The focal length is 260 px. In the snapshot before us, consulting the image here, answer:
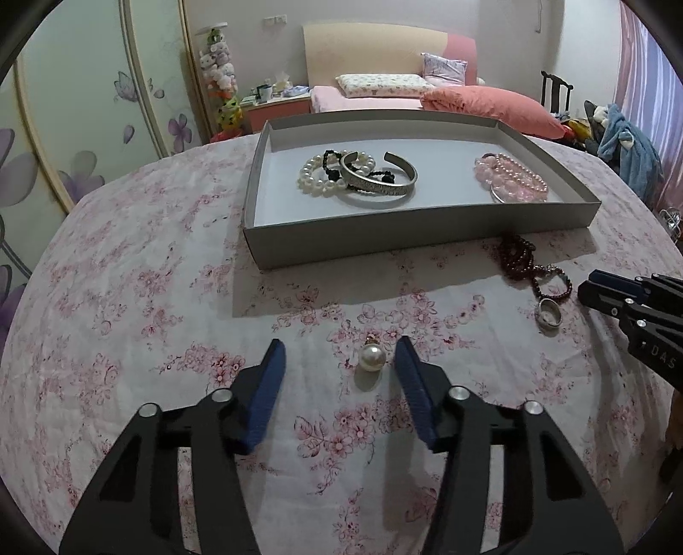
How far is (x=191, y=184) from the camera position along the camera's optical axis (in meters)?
0.247

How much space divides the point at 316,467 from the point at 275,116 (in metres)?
1.985

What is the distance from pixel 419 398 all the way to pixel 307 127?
0.299 meters

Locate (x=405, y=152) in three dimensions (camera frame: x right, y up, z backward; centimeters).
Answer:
(7.1, 13.7, -26.0)

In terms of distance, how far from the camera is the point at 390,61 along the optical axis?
154.4 cm

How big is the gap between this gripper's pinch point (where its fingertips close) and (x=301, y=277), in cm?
5.0

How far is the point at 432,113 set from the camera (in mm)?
280

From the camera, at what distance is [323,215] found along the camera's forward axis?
192 mm

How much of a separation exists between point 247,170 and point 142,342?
0.198 meters

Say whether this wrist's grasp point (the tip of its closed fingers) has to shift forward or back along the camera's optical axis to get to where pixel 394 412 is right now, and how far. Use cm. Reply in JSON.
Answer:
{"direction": "back", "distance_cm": 2.3}

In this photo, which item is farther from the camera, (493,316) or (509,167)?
(509,167)

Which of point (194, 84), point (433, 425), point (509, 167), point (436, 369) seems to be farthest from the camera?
point (194, 84)

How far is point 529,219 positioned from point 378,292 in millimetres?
135

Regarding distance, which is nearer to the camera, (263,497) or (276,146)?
(263,497)

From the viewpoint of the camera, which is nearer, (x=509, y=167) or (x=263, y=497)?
(x=263, y=497)

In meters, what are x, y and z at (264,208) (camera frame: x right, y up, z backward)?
(-0.060, 0.055, -0.197)

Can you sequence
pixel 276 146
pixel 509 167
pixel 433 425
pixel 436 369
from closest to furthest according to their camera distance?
pixel 433 425 → pixel 436 369 → pixel 509 167 → pixel 276 146

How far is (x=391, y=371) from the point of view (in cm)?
12.0

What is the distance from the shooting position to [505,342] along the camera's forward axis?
12.4cm

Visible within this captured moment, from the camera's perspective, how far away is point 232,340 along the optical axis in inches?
5.23

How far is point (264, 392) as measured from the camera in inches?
3.34

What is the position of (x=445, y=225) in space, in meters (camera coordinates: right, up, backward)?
(0.066, 0.033, -0.154)

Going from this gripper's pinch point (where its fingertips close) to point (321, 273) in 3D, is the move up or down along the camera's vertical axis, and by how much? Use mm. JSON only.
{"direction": "up", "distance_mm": 37}

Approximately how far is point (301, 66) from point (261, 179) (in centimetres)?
207.9

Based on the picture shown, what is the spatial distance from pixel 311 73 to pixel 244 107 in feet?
1.911

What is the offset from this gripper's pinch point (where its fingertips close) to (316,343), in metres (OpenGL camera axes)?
(-0.012, 0.001, -0.001)

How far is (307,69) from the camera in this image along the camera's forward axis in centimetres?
155.1
